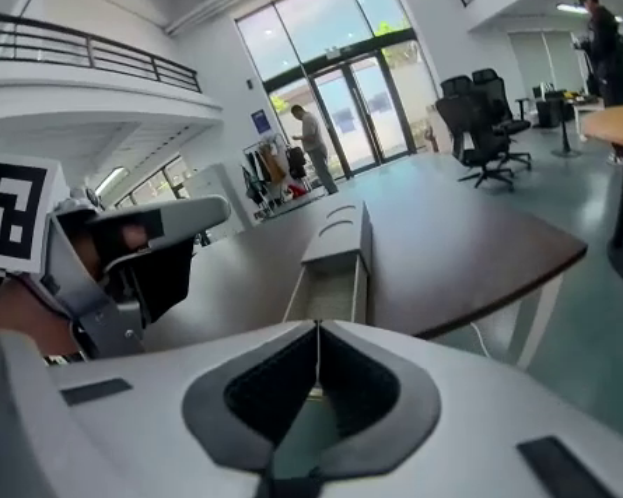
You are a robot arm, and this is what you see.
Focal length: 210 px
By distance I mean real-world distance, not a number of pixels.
The direct distance between the spot at (245, 200) and the spot at (247, 48) works out to 3.37 metres.
Between the spot at (468, 112) and the spot at (192, 161), the distance is 5.03 metres.
The spot at (500, 172) and the spot at (147, 148) sit about 6.02 metres from each other.
Along the viewing axis, the spot at (245, 200) lies beyond the spot at (514, 193) by 3.07 metres.
